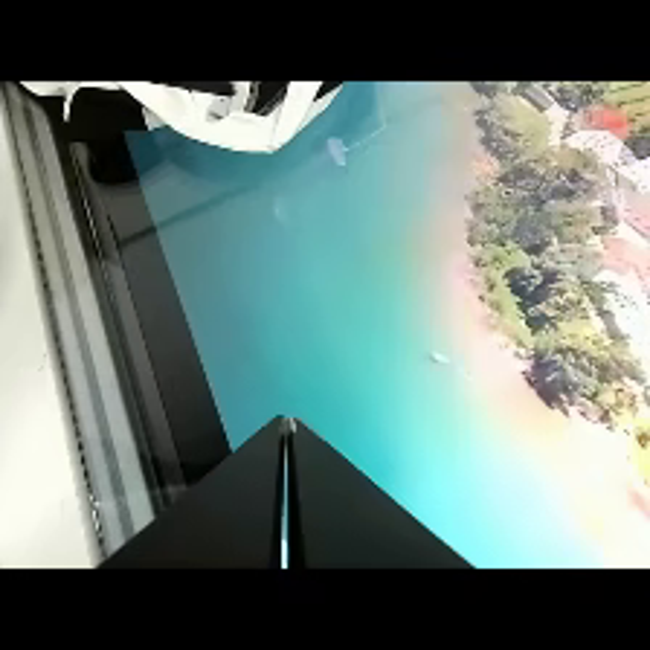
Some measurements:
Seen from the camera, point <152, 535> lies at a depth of 14.9 cm.
